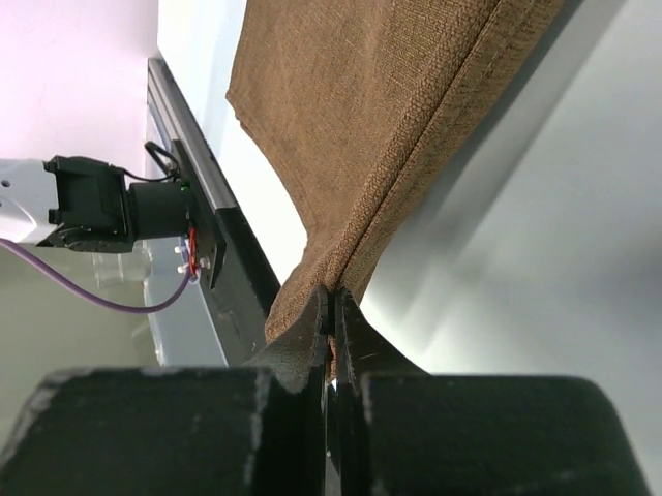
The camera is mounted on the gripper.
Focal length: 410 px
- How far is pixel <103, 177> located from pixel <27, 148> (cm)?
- about 35.0 cm
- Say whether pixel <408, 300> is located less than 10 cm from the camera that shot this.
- no
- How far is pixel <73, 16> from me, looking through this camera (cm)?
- about 53.7 cm
